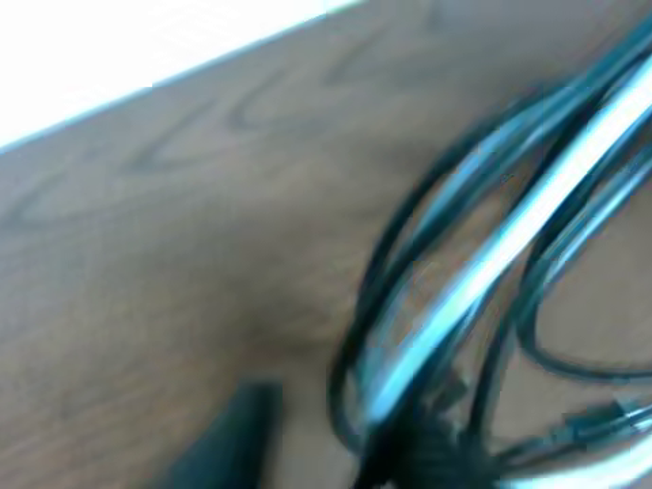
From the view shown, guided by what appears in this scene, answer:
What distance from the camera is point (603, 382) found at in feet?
0.89

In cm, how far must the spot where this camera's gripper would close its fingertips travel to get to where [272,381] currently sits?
19.8

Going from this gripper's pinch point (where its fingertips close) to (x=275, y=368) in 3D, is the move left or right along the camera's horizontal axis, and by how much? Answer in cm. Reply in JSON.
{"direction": "left", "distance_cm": 3.3}

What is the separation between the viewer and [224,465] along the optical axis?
0.06 metres

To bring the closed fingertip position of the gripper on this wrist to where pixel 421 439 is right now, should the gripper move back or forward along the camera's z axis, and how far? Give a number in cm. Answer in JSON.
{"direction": "back", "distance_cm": 2.7}

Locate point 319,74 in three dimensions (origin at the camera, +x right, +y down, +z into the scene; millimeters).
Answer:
(-6, -169, 438)

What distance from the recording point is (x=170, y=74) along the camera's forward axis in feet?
1.47

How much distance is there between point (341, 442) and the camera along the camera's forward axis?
0.26 meters

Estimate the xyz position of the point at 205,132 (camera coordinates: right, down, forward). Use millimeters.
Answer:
(-110, -102, 404)

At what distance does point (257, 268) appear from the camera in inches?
12.87

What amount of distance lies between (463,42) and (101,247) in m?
0.40

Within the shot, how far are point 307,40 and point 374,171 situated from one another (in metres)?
0.20

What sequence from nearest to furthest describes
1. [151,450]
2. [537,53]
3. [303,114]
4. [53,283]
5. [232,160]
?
1. [151,450]
2. [53,283]
3. [232,160]
4. [303,114]
5. [537,53]

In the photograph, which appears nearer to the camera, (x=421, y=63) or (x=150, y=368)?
(x=150, y=368)

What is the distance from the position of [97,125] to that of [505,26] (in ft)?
1.40

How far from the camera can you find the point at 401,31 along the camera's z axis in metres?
0.47

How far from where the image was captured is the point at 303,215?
34.9 centimetres

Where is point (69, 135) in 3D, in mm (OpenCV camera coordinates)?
(-240, -103, 413)

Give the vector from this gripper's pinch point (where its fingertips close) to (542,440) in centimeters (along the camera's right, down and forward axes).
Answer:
(12.7, 8.1, 16.0)

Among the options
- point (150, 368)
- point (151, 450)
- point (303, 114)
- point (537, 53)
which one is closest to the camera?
point (151, 450)

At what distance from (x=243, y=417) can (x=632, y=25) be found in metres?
0.57

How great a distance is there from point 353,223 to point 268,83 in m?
0.19

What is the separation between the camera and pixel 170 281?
1.066 ft

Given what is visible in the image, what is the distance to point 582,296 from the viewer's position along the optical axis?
0.984 ft

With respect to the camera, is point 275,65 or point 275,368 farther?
point 275,65

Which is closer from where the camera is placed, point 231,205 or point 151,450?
point 151,450

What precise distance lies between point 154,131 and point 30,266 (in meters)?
0.16
